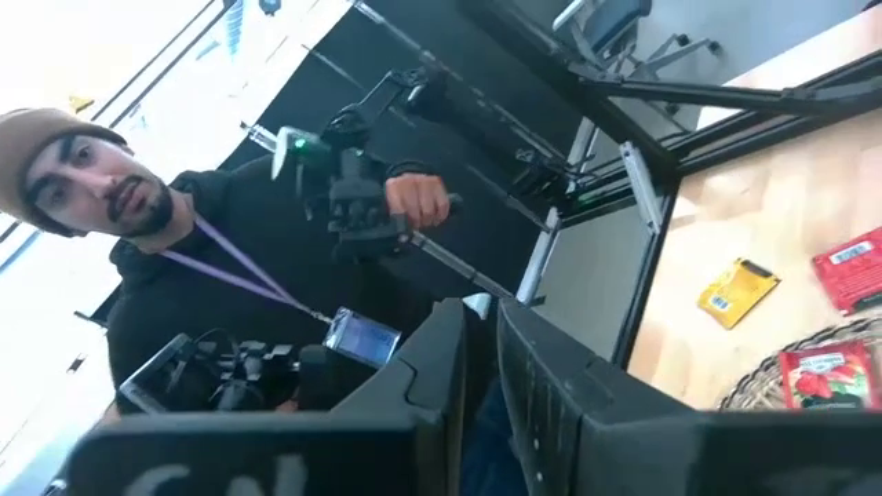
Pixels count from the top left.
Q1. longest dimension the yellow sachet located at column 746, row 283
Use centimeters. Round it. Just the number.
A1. 8

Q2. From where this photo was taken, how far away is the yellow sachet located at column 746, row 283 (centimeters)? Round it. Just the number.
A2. 51

